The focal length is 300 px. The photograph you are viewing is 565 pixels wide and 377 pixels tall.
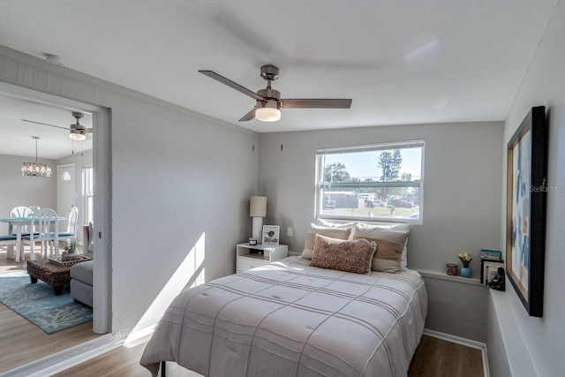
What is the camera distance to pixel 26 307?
346 cm

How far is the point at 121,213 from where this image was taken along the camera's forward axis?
268cm

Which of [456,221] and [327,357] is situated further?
[456,221]

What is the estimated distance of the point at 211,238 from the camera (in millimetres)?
3703

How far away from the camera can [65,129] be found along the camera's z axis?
482 centimetres

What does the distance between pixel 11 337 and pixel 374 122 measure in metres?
4.22

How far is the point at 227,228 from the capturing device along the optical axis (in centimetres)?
395

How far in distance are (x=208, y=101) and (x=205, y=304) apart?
1.91m

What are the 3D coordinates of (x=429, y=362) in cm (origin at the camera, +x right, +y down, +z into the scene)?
(130, 153, 261)

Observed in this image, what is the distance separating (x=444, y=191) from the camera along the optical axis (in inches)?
127

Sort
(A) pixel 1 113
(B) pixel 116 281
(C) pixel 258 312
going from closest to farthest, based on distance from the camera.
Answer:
(C) pixel 258 312 < (B) pixel 116 281 < (A) pixel 1 113

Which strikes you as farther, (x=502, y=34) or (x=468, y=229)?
(x=468, y=229)

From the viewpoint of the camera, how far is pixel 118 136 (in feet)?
8.77

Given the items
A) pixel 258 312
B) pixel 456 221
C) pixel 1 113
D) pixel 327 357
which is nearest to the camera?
pixel 327 357

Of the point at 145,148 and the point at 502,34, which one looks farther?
the point at 145,148

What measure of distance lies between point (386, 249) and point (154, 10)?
2780 millimetres

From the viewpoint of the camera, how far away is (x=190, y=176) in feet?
11.1

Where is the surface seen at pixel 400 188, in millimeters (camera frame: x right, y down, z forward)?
(1399, 0, 3518)

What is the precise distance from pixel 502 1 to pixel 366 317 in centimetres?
173

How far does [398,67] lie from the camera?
2.00m

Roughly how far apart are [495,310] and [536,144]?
138cm

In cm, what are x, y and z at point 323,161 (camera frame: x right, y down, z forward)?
(56, -37, 404)

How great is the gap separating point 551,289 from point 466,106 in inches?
77.9
